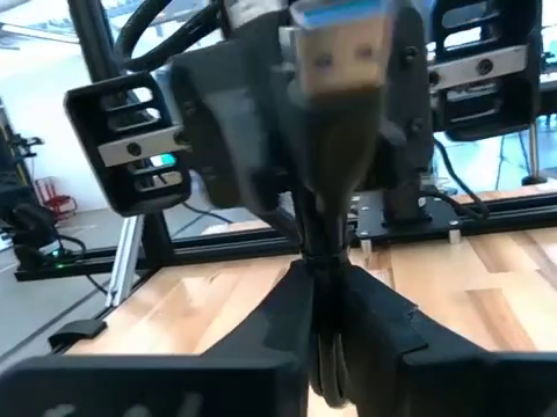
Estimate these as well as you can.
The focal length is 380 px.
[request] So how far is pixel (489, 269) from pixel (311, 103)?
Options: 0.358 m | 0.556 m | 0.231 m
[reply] 0.358 m
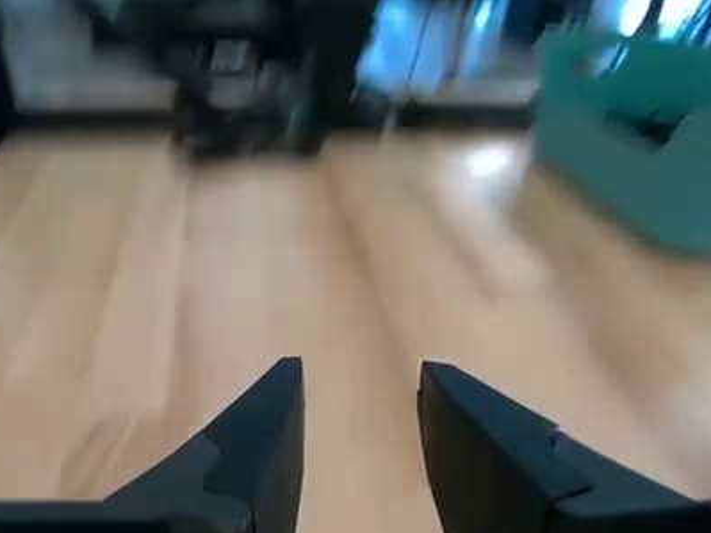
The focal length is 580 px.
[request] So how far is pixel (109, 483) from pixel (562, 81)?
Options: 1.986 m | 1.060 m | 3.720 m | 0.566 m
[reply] 0.566 m
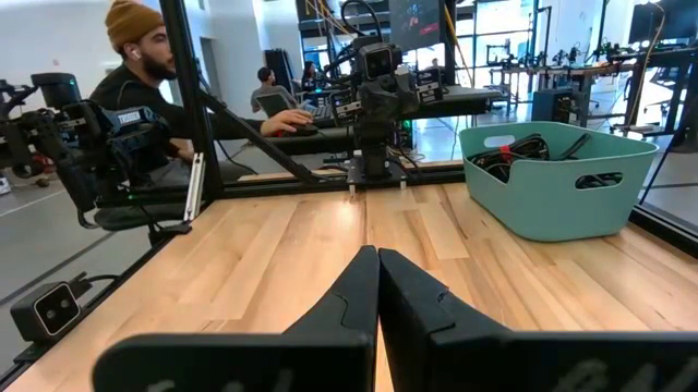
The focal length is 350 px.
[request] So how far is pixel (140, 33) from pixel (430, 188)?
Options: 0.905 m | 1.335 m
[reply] 0.905 m
